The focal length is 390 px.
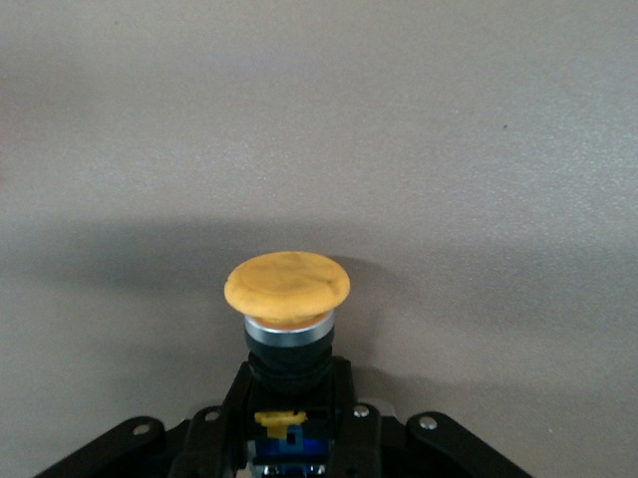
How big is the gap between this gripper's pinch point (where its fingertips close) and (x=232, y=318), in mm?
38

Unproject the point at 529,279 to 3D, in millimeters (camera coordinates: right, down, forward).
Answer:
(78, 14, 143)

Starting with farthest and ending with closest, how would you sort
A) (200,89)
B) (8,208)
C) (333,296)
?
(8,208), (200,89), (333,296)

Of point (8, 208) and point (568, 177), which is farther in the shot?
point (8, 208)

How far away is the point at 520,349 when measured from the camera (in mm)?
146

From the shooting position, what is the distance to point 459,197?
0.14 metres

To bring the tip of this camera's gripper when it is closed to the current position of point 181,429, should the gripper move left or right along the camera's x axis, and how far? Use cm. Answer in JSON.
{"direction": "left", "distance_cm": 3.2}

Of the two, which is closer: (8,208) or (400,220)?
(400,220)

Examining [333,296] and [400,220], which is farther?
[400,220]

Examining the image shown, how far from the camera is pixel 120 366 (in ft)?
0.59

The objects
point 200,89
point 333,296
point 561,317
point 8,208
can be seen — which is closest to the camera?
point 333,296

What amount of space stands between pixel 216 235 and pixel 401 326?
8.6 cm

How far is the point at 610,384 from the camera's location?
5.56 inches

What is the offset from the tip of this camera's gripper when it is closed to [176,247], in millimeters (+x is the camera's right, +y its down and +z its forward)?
(-53, -57, 6)

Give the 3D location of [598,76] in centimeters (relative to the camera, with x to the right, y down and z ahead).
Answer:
(9.6, -5.7, 13.3)

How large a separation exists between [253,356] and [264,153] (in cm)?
8.0

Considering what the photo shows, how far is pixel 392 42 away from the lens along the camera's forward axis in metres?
0.14

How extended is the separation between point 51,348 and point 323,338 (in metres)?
0.15

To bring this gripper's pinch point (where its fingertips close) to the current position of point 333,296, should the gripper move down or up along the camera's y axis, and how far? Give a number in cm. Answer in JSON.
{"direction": "up", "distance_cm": 4.2}

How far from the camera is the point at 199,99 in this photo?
0.533 feet

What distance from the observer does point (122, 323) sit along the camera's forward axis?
0.588 feet

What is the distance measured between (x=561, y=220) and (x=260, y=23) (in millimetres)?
139

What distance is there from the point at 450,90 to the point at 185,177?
0.372 feet

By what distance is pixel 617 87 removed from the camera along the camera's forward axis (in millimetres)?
133

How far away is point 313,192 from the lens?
15.6 cm

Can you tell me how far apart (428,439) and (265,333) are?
0.180 ft

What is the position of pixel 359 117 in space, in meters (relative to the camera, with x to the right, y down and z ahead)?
(0.015, -0.048, 0.150)
